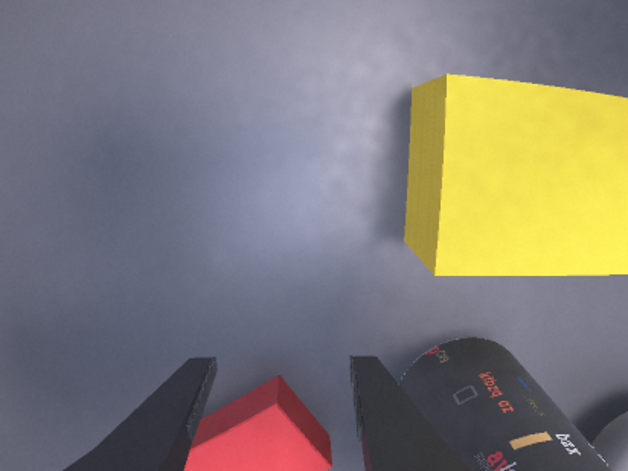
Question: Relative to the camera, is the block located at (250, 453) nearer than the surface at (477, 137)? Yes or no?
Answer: no

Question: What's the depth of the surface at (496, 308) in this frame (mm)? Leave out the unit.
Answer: 175

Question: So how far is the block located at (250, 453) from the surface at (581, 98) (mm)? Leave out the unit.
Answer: 158

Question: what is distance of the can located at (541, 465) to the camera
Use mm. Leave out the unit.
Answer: 98

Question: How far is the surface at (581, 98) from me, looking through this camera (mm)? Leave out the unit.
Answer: 118

